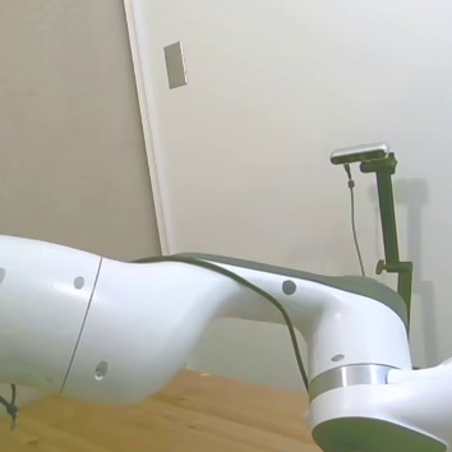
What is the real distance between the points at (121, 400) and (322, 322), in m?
0.21
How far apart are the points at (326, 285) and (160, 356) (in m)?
0.20
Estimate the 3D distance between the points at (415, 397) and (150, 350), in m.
0.22
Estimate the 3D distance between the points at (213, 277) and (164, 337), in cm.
8.3
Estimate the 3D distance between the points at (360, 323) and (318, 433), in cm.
10.5
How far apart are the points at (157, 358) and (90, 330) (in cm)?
5.1
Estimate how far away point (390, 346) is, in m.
0.44
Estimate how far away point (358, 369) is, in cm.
42.4
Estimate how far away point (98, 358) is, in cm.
33.6
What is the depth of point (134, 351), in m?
0.34
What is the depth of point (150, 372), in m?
0.35
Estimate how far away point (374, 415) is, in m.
0.40
